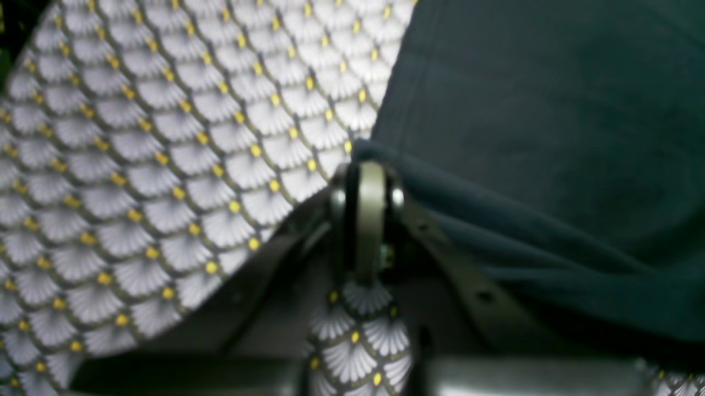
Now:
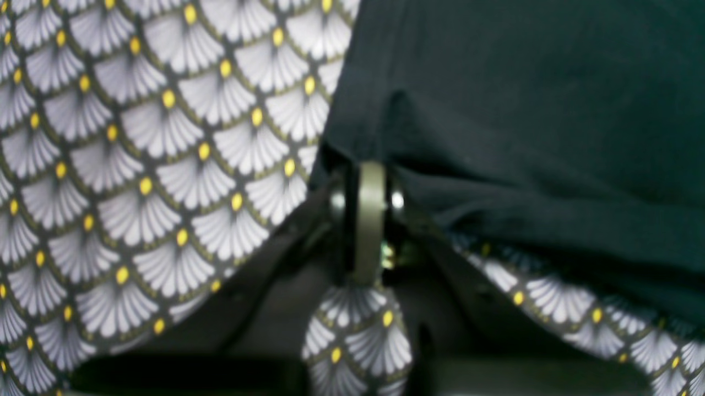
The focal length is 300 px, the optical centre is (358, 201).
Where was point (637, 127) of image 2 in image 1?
[566, 186]
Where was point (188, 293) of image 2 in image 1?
hidden
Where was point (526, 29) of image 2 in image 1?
[490, 120]
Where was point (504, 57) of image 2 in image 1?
[475, 137]
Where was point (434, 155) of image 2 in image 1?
[429, 197]
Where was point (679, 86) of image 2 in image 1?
[595, 160]
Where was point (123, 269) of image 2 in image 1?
[212, 264]
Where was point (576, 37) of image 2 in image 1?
[523, 126]
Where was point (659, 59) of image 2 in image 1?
[580, 142]
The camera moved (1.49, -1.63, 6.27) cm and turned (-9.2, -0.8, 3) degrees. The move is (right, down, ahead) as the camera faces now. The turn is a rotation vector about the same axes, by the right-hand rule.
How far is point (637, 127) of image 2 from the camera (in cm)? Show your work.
Same point in image 1: (566, 186)
Lens distortion: small
Corrected for the turn = (566, 186) rotated by (9.2, 0.8, -3) degrees = (575, 125)
Parallax in x = 575 − 637 = -62 px
Pixels from centre = 575 − 358 = 217 px
Depth = (focal length × move right − pixels from centre × move ahead) ÷ parallax = (300 × 1.49 − 217 × 6.27) ÷ (-62) = (447 − 1360.59) ÷ (-62) = -913.59 ÷ (-62) = 14.7 cm
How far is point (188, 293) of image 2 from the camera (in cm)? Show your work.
Same point in image 1: hidden, so can't triangulate
Depth by eye ≈ 13.1 cm
